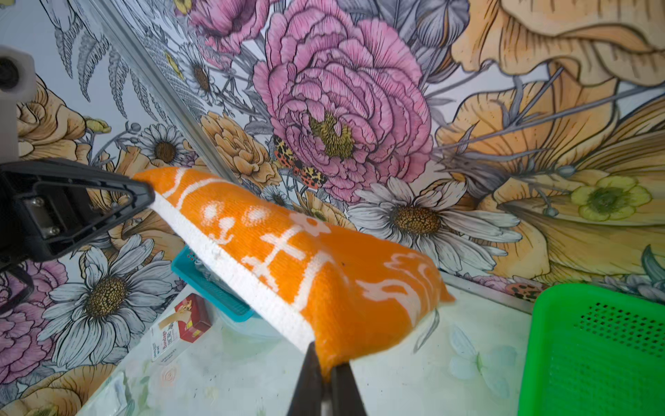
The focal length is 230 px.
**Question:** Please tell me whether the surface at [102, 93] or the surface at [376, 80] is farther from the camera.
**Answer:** The surface at [102, 93] is further away.

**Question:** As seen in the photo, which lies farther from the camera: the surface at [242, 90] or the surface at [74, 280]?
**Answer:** The surface at [74, 280] lies farther out.

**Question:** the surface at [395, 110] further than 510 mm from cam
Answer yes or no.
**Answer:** No.

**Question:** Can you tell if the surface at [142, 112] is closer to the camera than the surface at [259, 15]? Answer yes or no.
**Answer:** No.

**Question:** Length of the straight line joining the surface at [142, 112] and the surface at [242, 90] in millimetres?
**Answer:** I'd say 320 mm.

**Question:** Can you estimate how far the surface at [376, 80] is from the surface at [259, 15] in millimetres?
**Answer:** 200 mm

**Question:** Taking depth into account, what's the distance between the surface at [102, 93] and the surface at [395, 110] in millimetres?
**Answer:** About 656 mm apart.

